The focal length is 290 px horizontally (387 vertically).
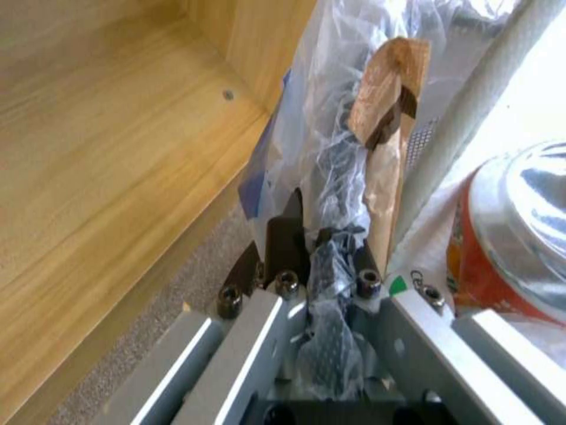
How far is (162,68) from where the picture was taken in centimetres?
34.8

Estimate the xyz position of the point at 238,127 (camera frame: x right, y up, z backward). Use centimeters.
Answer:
(-5.4, 8.1, -35.5)

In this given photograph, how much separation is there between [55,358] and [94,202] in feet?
0.33

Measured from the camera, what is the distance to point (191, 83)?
0.35 m

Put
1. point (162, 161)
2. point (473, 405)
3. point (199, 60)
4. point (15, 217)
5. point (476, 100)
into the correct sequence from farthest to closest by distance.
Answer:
1. point (199, 60)
2. point (162, 161)
3. point (15, 217)
4. point (476, 100)
5. point (473, 405)

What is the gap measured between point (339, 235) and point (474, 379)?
0.06 meters

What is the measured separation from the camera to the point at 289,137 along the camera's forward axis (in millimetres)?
154

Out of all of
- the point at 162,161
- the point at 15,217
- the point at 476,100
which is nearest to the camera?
the point at 476,100

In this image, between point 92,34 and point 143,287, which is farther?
point 92,34

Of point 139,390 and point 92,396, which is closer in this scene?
point 139,390

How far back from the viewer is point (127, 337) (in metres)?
0.31

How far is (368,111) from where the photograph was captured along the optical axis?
0.381 feet

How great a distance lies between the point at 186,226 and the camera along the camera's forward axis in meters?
0.28

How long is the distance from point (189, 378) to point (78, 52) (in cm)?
35.2

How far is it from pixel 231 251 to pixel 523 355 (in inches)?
13.41

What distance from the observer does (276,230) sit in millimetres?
123

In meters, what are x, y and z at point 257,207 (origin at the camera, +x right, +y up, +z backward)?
(-0.015, 0.003, -0.176)

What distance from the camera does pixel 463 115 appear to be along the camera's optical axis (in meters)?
0.12

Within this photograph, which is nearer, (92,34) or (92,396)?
(92,396)

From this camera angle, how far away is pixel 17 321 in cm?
20.9

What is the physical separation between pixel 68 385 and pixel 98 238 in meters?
0.10

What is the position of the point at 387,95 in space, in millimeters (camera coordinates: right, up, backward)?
(41, 35, -111)

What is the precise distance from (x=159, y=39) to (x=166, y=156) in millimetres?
139
